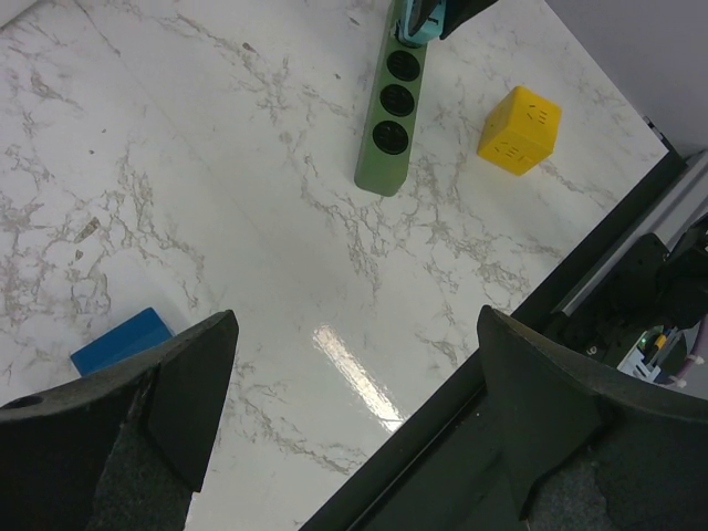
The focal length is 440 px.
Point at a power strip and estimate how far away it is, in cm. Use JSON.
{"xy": [388, 110], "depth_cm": 43.3}
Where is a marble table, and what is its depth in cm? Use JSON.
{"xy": [221, 166], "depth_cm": 40.1}
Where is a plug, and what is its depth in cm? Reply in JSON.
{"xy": [123, 340], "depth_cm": 29.0}
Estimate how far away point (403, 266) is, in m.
0.427
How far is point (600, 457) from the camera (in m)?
0.074
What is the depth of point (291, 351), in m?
0.377
